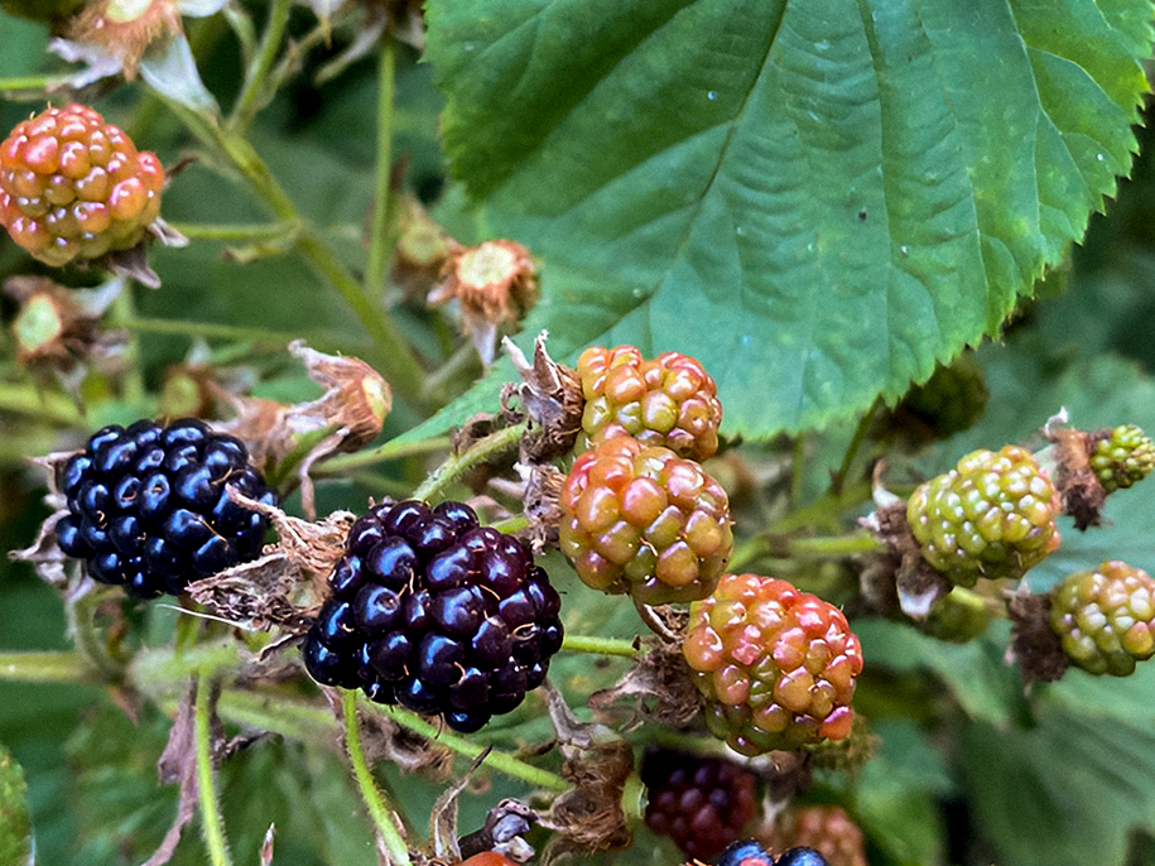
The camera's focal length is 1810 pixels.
is the partially ripe blackberry at (436, 615) over 3 centimeters wide -> Nope.
How far is the partially ripe blackberry at (436, 615) from where the picture was taken, in cm? -> About 13.5 centimeters.
